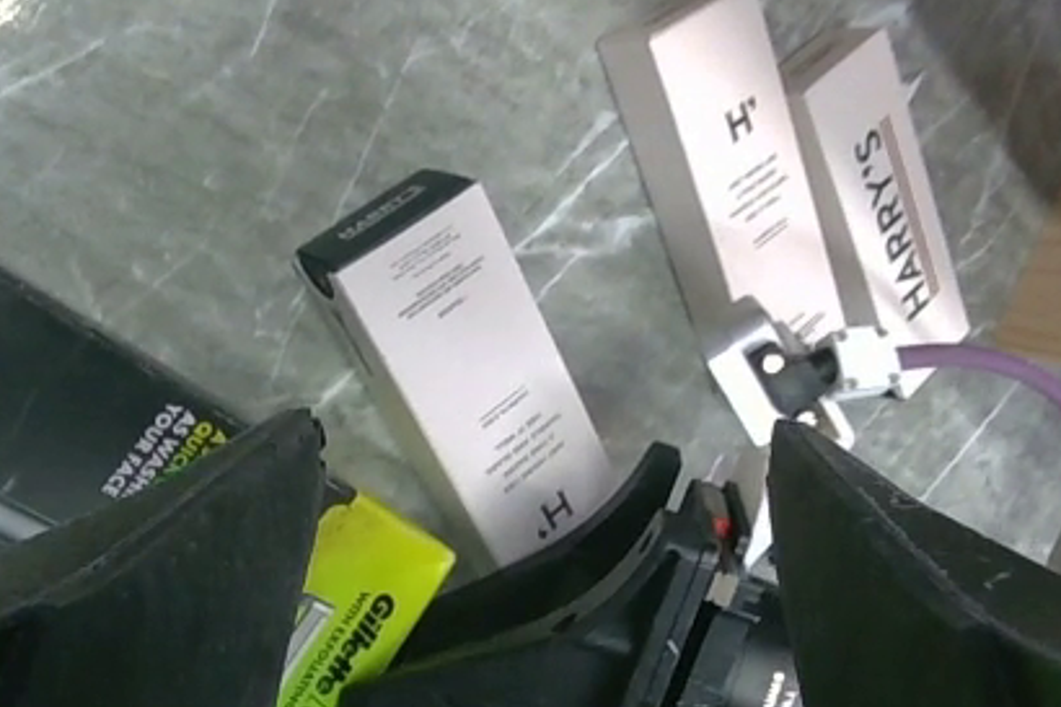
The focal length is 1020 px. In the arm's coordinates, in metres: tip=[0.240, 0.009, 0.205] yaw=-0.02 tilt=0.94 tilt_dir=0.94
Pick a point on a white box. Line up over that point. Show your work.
White box: at (850, 102)
Spot straight below the gripper: (163, 289)
Error right in the image ≈ 0.268 m
Error up in the image ≈ 0.065 m
Image right, in the arm's axes = (cos(yaw), sin(yaw)) = (cos(-0.02), sin(-0.02)) = (1.000, -0.020)
Image up, in the arm's axes = (-sin(yaw), cos(yaw)) = (0.020, 1.000)
Move = error right · image right + error up · image up = 0.268 · (1.000, -0.020) + 0.065 · (0.020, 1.000) = (0.269, 0.060) m
Goal = tip + move = (0.240, 0.009) + (0.269, 0.060) = (0.509, 0.069) m
Distance to move = √(0.269² + 0.060²) = 0.276 m
Lined up already (within 0.02 m)? 0.276 ≥ 0.02, so no
